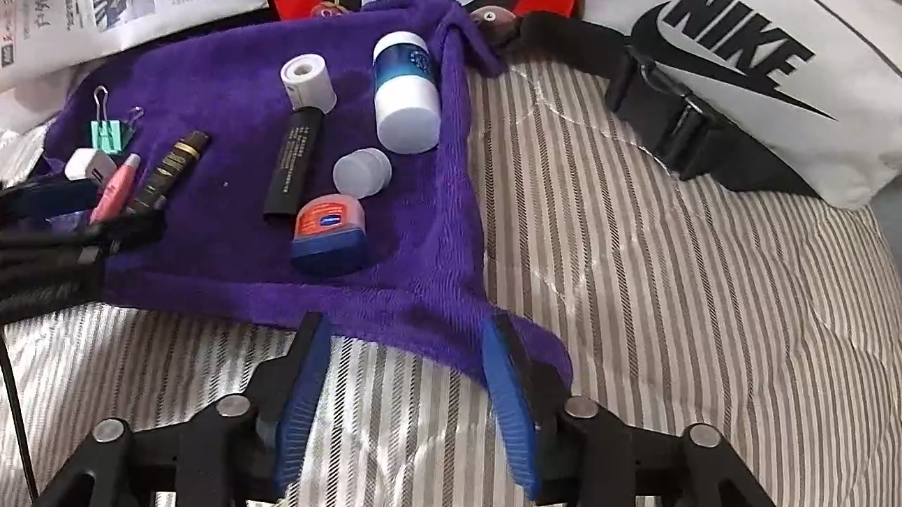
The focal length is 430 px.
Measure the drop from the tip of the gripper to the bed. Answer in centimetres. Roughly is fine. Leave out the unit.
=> 6
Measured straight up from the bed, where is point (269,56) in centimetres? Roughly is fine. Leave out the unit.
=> 2
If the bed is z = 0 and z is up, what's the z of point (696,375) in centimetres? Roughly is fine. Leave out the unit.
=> 0
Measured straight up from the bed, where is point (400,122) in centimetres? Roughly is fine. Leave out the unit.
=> 3
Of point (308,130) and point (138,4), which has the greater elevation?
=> point (138,4)
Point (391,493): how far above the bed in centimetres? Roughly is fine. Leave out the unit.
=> 0
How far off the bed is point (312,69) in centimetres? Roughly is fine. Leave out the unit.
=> 4
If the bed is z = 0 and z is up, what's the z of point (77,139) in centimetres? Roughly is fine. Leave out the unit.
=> 2
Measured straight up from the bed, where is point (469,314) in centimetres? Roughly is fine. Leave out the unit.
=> 4
